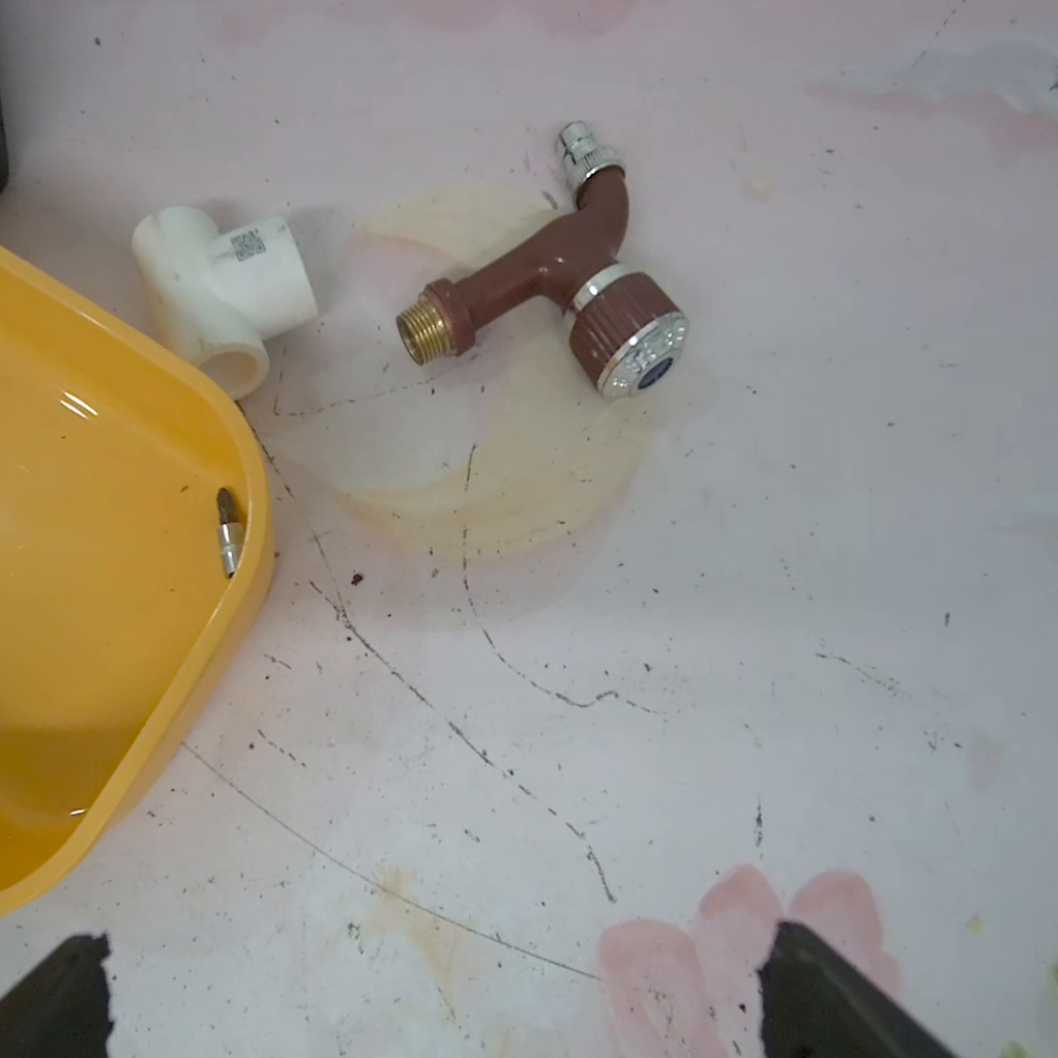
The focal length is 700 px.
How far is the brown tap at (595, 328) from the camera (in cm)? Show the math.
True size: about 7.3 cm
Opposite edges: (508, 251), (656, 381)
Size in pixels = sqrt((656 - 508)^2 + (381 - 251)^2) = 197 px
Distance from the camera = focal length * true size / size in pixels = 700 * 7.3 / 197 = 25.9 cm
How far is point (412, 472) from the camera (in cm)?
27.3
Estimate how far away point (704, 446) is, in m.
0.276
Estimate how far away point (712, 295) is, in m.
0.288
